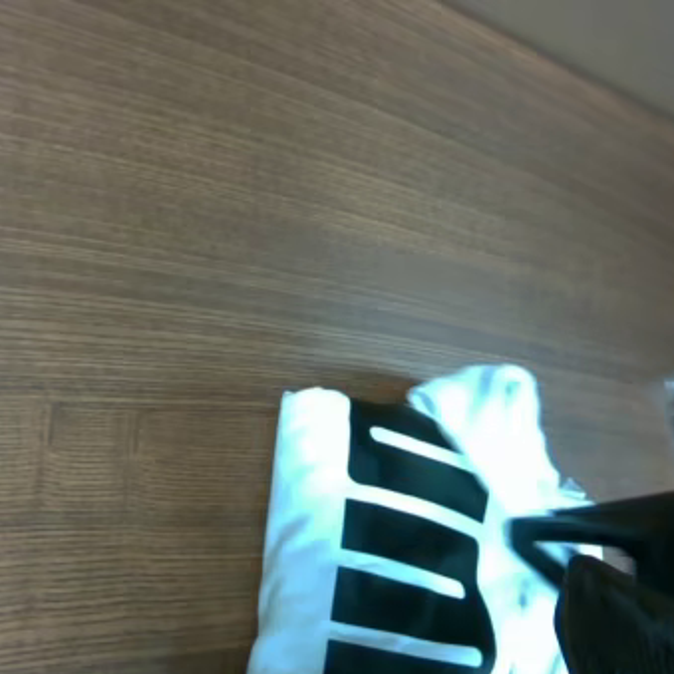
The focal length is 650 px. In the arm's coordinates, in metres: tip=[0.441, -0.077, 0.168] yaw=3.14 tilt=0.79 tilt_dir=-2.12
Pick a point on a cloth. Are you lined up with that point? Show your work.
Cloth: at (366, 609)
Where the gripper would land, going straight down: (31, 524)
Error right in the picture ≈ 0.138 m
Error up in the picture ≈ -0.036 m
Picture right, in the arm's axes = (cos(yaw), sin(yaw)) = (cos(3.14), sin(3.14)) = (-1.000, 0.002)
Picture up, in the arm's axes = (-sin(yaw), cos(yaw)) = (-0.002, -1.000)
Move = error right × picture right + error up × picture up = 0.138 × (-1.000, 0.002) + (-0.036) × (-0.002, -1.000) = (-0.138, 0.036) m
Goal = tip + move = (0.441, -0.077) + (-0.138, 0.036) = (0.303, -0.041) m
Length of the move = √((-0.138)² + 0.036²) = 0.143 m
Lined up (within 0.02 m)? 0.143 ≥ 0.02, so no
